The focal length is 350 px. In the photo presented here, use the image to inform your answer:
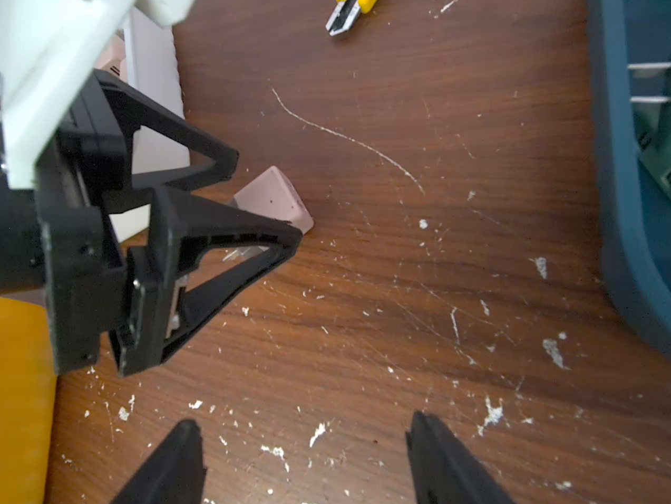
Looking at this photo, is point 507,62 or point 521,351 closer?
point 521,351

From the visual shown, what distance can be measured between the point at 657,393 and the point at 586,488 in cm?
4.6

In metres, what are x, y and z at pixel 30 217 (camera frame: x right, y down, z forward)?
(-0.101, -0.011, 0.106)

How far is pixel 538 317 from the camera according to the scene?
182 millimetres

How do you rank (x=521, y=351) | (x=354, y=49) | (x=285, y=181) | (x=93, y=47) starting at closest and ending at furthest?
(x=93, y=47), (x=521, y=351), (x=285, y=181), (x=354, y=49)

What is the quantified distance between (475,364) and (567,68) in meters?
0.158

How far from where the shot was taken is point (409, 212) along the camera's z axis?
216 millimetres

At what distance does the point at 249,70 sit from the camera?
11.61 inches

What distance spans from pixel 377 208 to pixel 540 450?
0.437ft

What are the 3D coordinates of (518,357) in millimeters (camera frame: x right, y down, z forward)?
(84, 46, 180)

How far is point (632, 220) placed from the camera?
125 millimetres

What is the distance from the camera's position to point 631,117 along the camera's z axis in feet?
0.436

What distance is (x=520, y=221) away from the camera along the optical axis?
7.69 inches

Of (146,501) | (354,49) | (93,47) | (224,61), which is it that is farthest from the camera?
(224,61)

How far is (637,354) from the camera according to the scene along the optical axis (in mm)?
168

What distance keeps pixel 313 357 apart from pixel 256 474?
70mm

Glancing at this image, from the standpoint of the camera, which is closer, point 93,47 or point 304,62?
point 93,47

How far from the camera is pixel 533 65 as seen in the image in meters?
0.214

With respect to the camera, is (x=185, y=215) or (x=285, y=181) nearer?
(x=185, y=215)

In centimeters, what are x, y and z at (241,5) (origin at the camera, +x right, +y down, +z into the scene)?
(-9.1, -22.1, 32.3)

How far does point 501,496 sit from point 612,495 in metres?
0.128

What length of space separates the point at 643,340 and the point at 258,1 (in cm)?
35.5

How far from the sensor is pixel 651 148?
17.1 cm
